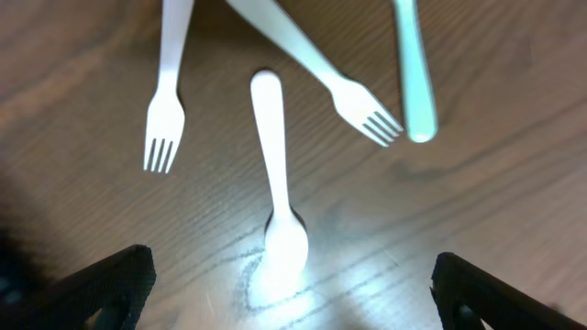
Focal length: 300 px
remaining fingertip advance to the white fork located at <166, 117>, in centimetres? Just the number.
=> 14.0
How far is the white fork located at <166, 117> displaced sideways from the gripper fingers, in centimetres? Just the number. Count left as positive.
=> 9.2
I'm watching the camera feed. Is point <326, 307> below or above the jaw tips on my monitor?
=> below
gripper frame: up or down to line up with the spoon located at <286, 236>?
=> down
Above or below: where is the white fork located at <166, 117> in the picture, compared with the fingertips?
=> above
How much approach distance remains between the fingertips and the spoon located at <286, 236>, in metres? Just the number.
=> 0.122
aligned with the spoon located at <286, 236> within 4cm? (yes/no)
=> no
